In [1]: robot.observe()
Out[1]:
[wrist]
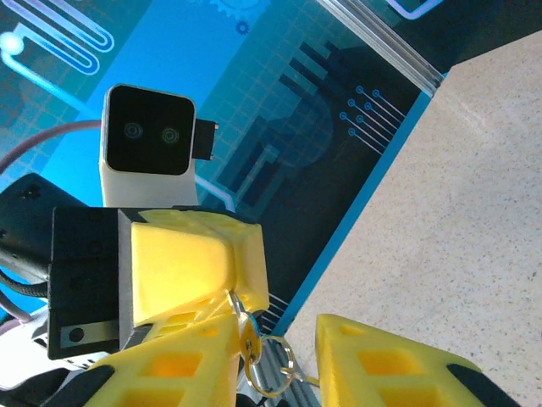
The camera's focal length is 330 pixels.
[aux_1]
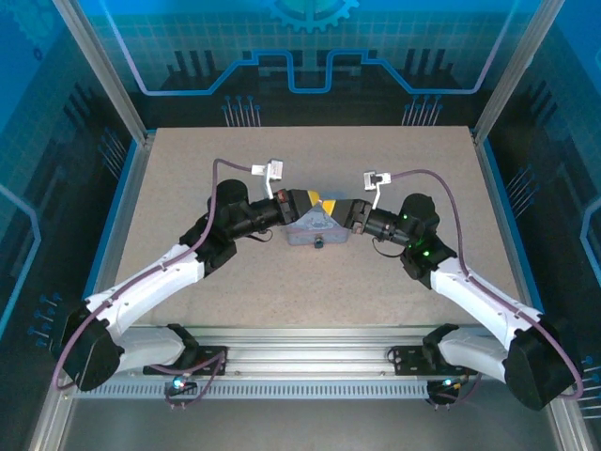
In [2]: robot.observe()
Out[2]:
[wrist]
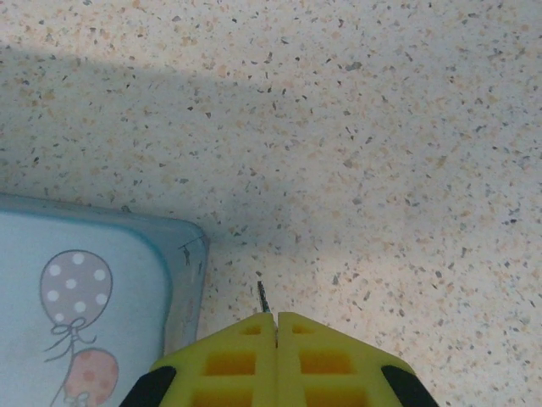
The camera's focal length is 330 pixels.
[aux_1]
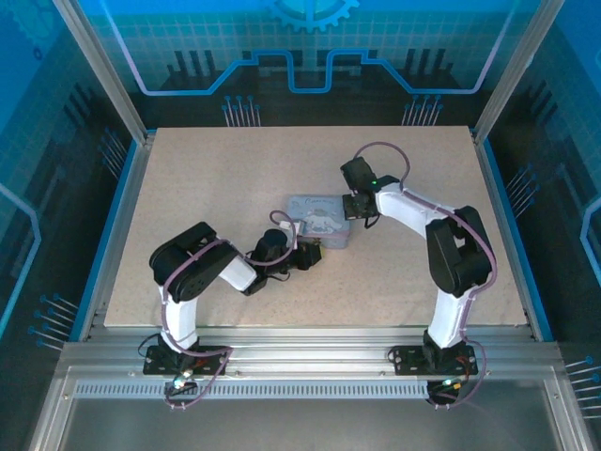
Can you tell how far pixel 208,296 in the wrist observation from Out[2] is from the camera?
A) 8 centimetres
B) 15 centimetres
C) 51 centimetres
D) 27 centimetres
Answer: B)
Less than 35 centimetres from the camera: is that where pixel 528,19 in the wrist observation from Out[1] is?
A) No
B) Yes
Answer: A)
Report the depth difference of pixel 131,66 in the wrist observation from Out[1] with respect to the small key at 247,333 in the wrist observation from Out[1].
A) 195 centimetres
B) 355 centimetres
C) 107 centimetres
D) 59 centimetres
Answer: D)
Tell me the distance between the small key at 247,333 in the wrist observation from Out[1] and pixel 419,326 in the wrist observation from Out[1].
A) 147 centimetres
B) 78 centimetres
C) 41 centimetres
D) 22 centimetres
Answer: C)
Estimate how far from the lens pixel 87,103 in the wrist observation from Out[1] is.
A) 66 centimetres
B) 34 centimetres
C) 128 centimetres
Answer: A)
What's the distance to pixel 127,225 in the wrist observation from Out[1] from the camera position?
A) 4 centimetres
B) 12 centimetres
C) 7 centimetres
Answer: B)
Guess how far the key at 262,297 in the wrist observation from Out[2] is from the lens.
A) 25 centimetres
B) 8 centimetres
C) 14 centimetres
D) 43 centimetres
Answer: C)
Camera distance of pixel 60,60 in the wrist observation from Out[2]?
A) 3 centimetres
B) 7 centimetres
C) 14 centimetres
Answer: C)
